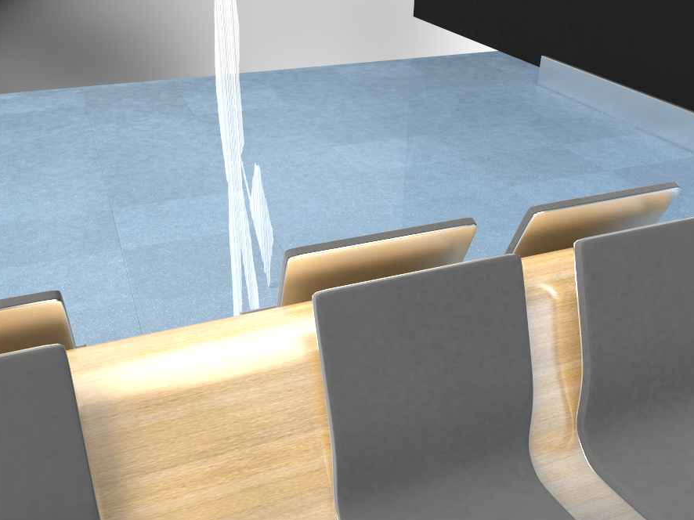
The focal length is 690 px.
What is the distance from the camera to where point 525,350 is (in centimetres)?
158

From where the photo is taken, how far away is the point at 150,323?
9.38 feet

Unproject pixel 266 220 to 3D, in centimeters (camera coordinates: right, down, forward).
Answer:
(-34, -17, 298)

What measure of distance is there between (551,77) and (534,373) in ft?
15.7

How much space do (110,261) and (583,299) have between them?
236 centimetres

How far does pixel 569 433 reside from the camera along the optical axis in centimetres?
175

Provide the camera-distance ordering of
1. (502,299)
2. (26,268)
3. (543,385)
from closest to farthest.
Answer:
(502,299), (543,385), (26,268)

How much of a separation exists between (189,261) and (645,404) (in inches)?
85.8

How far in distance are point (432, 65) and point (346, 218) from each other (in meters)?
3.44

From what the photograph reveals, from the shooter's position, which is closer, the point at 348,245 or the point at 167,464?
the point at 167,464

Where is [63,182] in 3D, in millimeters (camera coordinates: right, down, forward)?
(-1679, -461, 4107)

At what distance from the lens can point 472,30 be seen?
24.9ft

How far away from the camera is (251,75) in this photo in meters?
6.24

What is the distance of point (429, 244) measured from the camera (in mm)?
1699

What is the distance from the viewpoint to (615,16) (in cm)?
561

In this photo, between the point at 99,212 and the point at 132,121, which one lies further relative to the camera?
the point at 132,121

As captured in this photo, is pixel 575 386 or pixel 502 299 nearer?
pixel 502 299

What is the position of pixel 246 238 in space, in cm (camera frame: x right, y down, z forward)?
(-38, -8, 263)

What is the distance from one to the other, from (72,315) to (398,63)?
462 cm

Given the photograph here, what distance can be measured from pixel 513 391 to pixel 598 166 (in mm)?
3224

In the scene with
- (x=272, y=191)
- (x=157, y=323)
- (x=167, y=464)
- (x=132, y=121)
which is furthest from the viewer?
(x=132, y=121)

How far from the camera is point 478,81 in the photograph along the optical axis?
6.15 meters

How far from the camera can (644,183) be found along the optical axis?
420 cm
